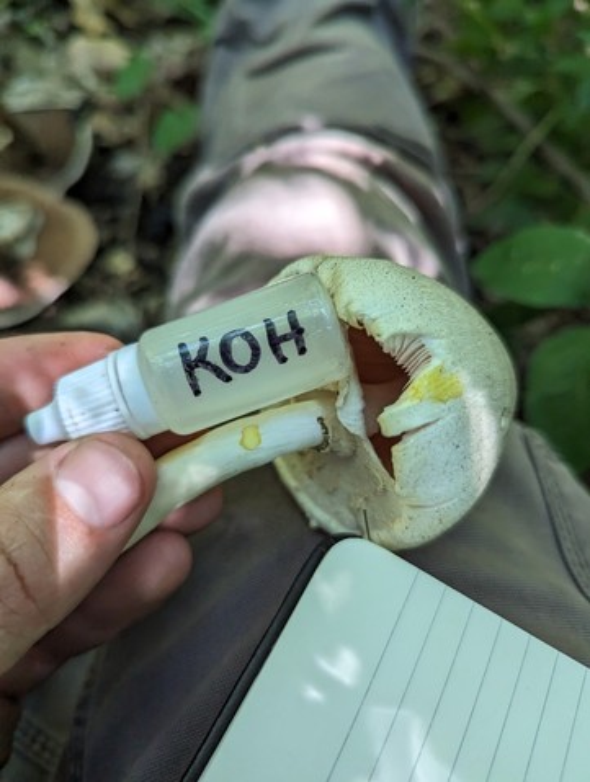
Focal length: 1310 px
Which object is longer along its longest side, the white bottle cap at <97, 402> or the small dropper bottle at <205, 366>? Use a full sentence.
=> By real-world size, the winner out of the white bottle cap at <97, 402> and the small dropper bottle at <205, 366> is the small dropper bottle.
What's the minimum gripper opening that fits around the small dropper bottle at <205, 366>? Give it in cm. No need to be exact. Use a full sentence.
=> From the image, the width of the small dropper bottle at <205, 366> is estimated at 2 cm.
Please work out how wide the mushroom stem at <236, 453> is. Give it in cm. No need to be exact. Use a full sentence.
=> The breadth of the mushroom stem at <236, 453> is about 1 cm.
Depth reading at the small dropper bottle at <205, 366>? Give it in cm. No need to be exact. Use a full sentence.
=> From the lens, the small dropper bottle at <205, 366> is about 23 cm away.
